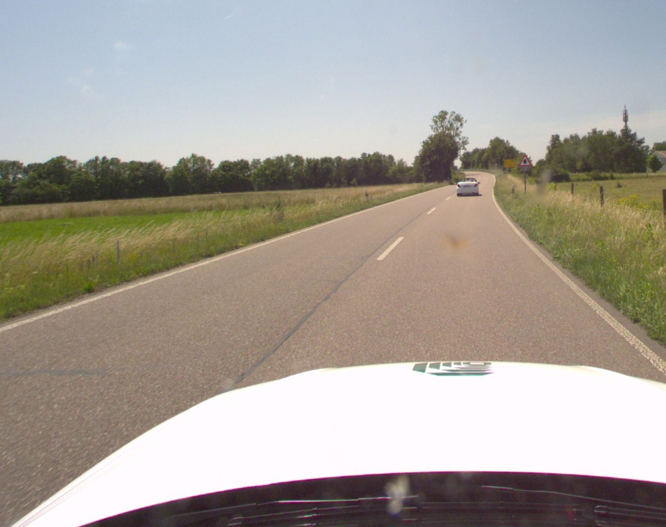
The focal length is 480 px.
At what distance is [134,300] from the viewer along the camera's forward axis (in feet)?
24.0

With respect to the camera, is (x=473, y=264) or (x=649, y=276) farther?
(x=473, y=264)

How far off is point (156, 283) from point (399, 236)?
639 centimetres

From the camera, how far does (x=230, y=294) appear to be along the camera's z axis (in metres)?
7.28

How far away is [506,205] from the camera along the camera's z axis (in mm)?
20531

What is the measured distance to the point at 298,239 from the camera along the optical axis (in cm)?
1353

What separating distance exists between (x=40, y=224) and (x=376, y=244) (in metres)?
35.6

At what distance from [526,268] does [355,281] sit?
2.92 metres

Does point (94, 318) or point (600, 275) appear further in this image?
point (94, 318)

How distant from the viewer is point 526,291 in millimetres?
6275

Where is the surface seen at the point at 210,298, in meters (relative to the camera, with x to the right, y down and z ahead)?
(-1.51, 0.40, 7.08)

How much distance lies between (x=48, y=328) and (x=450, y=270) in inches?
206

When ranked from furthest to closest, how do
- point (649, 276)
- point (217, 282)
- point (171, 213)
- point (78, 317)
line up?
point (171, 213)
point (217, 282)
point (78, 317)
point (649, 276)

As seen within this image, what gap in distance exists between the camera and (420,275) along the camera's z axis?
7839 mm

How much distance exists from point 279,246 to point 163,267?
3.08 metres

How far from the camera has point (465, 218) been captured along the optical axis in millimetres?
17674

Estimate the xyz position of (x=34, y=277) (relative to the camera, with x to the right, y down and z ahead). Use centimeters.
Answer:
(-482, 12, 966)

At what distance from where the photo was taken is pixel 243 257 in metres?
10.7

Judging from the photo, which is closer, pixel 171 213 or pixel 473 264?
pixel 473 264

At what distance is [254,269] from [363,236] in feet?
15.9

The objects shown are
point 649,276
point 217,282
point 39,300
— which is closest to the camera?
point 649,276

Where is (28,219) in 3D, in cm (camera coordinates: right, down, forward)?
(-2442, -410, 4708)

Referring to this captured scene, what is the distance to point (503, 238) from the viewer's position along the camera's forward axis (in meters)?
11.7
